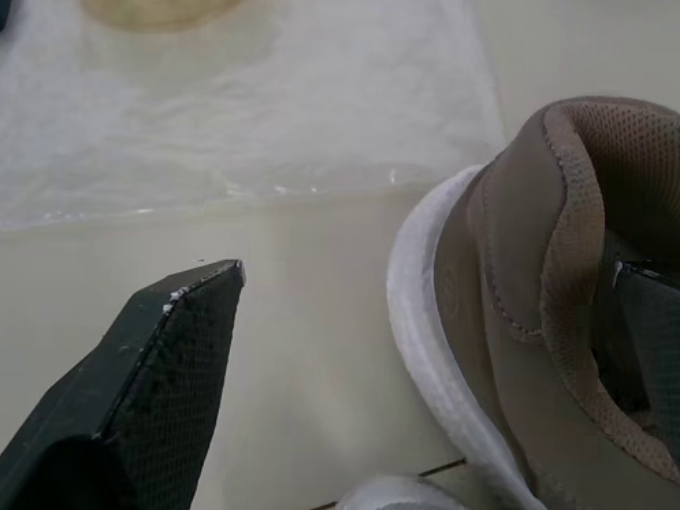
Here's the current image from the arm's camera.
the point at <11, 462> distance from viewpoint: 5.8 cm
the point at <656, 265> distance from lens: 8.6 cm
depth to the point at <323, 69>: 25.2 cm
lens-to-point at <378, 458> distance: 16.9 cm
